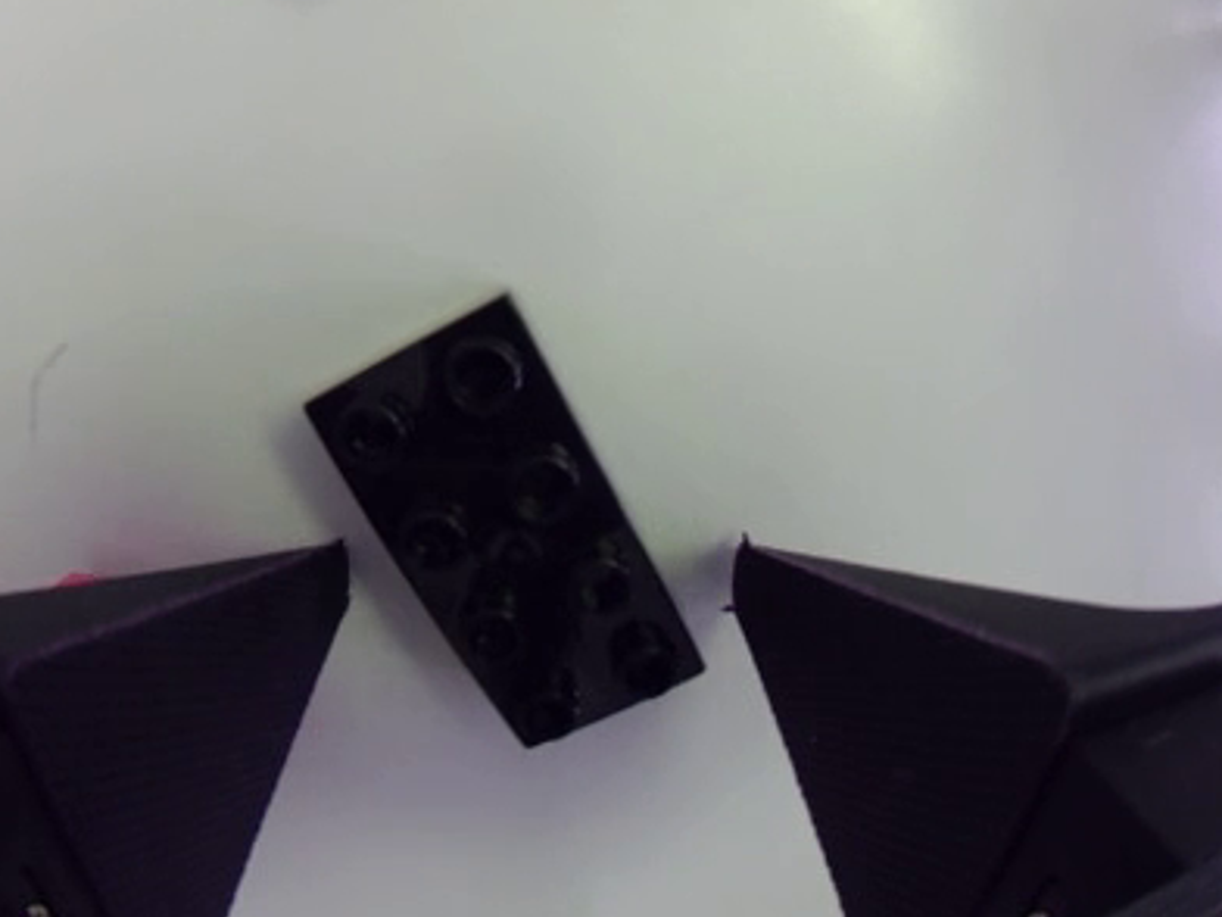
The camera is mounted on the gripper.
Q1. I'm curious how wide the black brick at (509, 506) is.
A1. 1.4 inches

